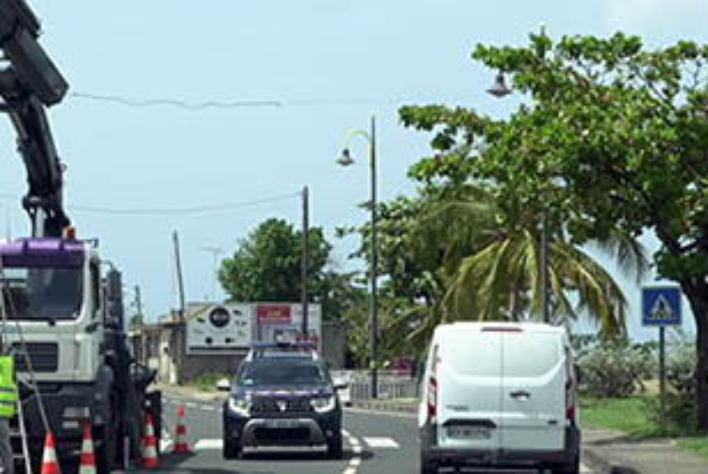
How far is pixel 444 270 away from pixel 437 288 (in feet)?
60.2

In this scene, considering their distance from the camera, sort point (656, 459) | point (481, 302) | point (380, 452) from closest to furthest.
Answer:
point (656, 459) < point (380, 452) < point (481, 302)

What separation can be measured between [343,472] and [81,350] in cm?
449

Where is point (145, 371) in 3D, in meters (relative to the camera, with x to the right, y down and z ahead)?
(-3.17, 2.05, 25.95)

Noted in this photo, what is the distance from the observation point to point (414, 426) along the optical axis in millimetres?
40780

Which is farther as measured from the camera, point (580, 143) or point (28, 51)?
point (580, 143)

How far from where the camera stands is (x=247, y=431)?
2646 cm

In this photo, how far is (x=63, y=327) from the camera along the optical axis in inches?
838

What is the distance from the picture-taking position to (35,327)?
21253 millimetres

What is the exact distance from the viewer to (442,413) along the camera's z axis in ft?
68.3

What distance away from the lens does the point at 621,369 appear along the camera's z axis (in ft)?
177

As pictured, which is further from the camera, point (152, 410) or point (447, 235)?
point (447, 235)

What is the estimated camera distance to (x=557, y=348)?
21.2m

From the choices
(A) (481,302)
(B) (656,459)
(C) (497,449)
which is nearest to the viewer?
(C) (497,449)

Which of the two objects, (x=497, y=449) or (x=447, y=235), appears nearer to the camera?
(x=497, y=449)

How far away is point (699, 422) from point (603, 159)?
17.7ft

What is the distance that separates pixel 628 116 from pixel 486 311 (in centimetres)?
1713

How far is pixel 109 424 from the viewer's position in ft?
73.7

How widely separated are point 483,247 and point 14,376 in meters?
34.5

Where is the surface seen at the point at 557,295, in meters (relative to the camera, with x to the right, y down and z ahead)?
(5.54, 1.60, 46.89)

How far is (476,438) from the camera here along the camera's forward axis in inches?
818

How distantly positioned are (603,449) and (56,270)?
10205 mm

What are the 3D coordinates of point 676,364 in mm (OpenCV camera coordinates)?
(9305, 3685, 49666)
